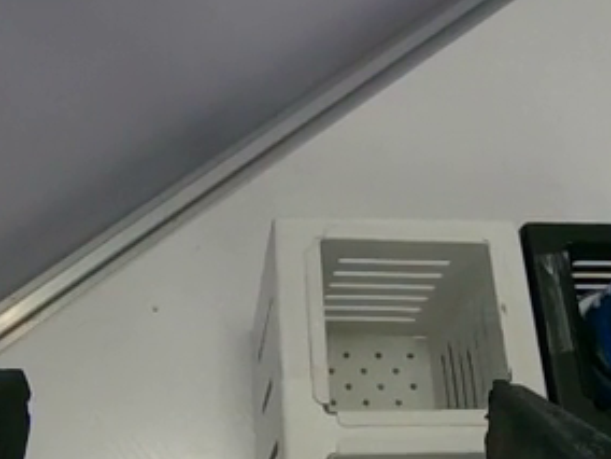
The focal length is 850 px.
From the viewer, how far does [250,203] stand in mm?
507

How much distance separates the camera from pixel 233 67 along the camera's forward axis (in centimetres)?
50.6

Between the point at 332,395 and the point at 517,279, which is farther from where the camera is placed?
the point at 332,395

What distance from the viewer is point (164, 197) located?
527mm

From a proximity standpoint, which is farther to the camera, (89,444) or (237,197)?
(237,197)

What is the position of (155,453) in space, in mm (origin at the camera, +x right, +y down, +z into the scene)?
(-77, 116, 427)

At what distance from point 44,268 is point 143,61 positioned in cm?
14.3

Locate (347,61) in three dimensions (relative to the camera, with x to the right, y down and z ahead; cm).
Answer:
(2.9, -11.7, 60.8)

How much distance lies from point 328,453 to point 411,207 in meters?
0.240

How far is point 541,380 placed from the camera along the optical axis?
336 millimetres

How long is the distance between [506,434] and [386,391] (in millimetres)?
305

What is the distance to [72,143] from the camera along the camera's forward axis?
0.442 meters

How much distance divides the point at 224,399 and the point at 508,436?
32.8cm

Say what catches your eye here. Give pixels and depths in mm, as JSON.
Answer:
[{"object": "white box", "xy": [291, 425], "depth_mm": 313}]

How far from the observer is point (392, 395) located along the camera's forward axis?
1.424 ft

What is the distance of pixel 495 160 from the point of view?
54.7cm

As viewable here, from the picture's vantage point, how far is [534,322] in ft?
1.164

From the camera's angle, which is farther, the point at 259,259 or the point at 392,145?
the point at 392,145
